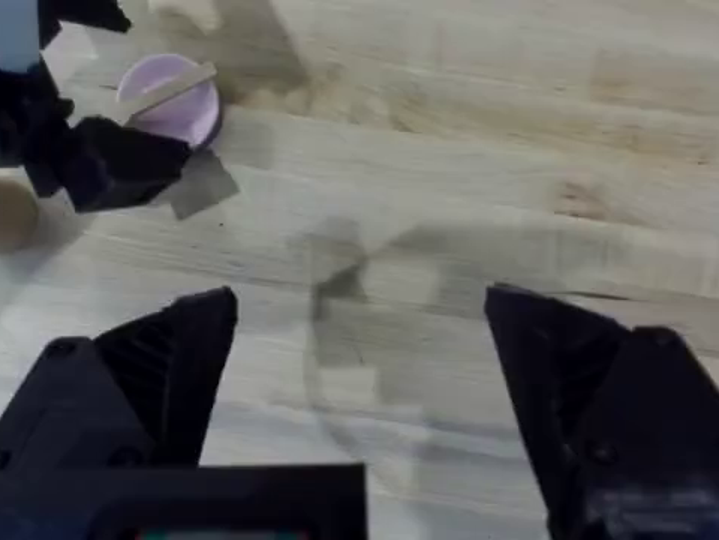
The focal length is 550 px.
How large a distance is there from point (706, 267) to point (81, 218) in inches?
19.30

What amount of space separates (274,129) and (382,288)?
5.94 inches

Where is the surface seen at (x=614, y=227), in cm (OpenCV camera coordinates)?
(19.8, -3.3, 42.6)

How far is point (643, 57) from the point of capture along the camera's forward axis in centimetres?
42.5

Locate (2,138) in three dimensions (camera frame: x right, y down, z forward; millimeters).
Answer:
(-193, -71, 293)

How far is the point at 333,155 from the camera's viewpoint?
42.8 centimetres

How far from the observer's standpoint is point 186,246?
0.430 meters

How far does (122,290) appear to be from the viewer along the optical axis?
43.1 centimetres

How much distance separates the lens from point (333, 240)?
42.9 centimetres

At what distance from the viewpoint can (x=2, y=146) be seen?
11.58 inches

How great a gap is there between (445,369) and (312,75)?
25.3 centimetres

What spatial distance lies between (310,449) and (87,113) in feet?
1.043

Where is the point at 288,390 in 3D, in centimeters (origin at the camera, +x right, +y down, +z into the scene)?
(-5.6, 9.4, 43.0)

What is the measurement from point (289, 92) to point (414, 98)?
9.8 cm

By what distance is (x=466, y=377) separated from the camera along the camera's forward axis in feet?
1.405

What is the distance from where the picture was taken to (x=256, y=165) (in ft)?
1.408

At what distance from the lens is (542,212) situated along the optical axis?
427 millimetres

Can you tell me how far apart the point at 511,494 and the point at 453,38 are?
1.176 ft
